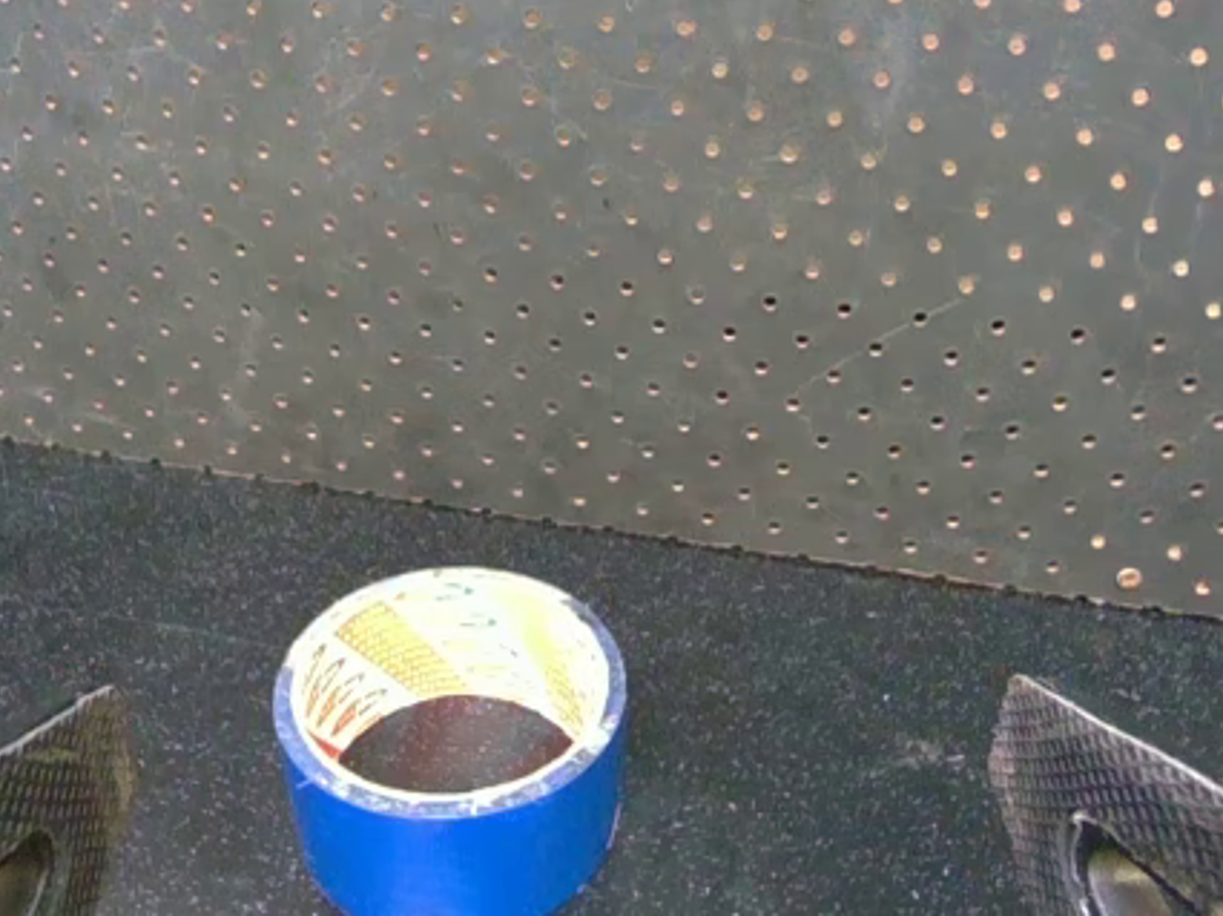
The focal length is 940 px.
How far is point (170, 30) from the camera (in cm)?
34.3
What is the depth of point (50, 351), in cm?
41.2
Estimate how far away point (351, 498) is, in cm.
40.2
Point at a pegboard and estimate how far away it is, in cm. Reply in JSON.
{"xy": [922, 254], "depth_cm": 31.4}
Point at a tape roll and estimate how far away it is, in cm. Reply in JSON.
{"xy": [449, 684], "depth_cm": 30.1}
